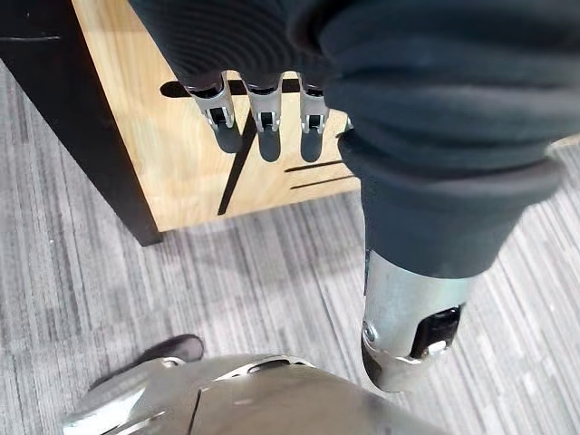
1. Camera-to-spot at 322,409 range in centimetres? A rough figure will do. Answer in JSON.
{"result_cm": 15}
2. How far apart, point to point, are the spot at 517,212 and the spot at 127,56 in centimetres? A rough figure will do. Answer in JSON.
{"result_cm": 19}
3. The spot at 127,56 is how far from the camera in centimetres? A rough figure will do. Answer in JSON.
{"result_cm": 15}
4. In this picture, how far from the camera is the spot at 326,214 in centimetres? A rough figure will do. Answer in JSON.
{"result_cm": 72}
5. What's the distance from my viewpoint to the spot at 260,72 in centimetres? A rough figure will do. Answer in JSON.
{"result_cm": 8}
